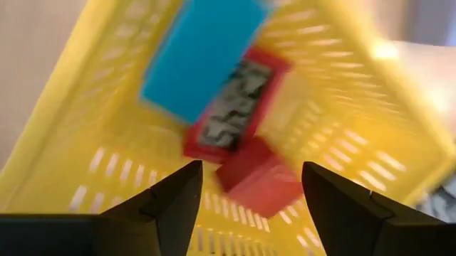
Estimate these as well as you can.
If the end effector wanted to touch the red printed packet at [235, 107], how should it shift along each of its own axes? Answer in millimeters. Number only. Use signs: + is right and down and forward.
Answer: -7, -24, 26
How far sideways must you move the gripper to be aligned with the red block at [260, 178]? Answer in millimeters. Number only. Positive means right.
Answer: 7
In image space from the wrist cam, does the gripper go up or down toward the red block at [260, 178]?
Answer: down
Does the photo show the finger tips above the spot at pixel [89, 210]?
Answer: yes
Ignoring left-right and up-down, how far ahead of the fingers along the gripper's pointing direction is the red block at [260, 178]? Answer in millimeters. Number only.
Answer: 20
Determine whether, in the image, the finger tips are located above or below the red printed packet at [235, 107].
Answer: below
